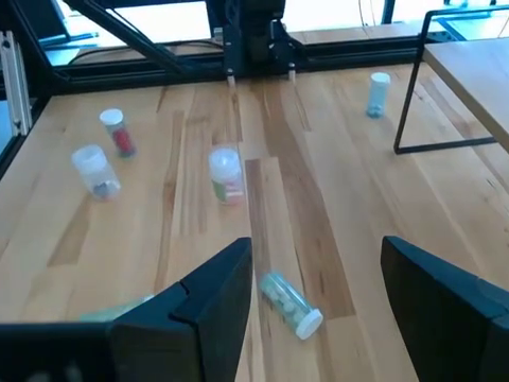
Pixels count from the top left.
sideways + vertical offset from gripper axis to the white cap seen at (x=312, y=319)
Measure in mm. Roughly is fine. Right: 7mm, then down: 146mm.
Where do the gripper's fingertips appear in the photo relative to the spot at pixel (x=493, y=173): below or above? Below.
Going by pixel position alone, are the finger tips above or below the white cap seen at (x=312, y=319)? Above.
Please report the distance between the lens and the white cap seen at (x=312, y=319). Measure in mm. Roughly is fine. Roughly 289mm.
